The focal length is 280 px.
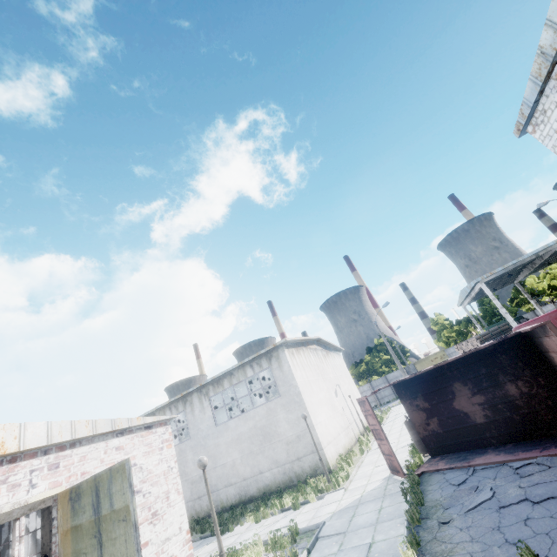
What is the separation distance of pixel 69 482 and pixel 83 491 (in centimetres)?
116

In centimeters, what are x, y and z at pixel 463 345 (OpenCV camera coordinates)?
(1963, 707, 2956)

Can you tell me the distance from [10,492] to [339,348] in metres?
29.5

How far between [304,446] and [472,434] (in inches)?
387

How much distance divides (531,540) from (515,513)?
1.08 meters

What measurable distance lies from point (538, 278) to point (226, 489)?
197ft

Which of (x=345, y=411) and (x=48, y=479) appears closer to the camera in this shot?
(x=48, y=479)

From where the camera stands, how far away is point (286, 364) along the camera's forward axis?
18750 millimetres

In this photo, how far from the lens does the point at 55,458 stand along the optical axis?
22.0 feet

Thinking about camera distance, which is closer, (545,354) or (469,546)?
(469,546)

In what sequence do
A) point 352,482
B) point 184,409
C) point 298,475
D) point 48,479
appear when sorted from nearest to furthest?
1. point 48,479
2. point 352,482
3. point 298,475
4. point 184,409

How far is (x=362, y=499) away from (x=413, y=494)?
9.26 feet

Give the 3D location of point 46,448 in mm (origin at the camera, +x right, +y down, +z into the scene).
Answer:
(-5553, 4074, 6668)

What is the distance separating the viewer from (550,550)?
15.5 feet

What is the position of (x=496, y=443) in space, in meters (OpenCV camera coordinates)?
(7.46, 5.64, 9.52)

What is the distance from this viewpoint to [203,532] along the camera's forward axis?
15.2m

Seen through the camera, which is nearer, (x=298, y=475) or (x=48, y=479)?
(x=48, y=479)

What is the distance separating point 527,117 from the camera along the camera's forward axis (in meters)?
12.9

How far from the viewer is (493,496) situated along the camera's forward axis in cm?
655

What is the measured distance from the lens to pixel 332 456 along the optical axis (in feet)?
55.4

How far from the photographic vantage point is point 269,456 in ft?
57.9

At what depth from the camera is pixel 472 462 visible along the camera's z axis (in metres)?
9.07

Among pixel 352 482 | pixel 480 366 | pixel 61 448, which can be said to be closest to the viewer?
pixel 61 448
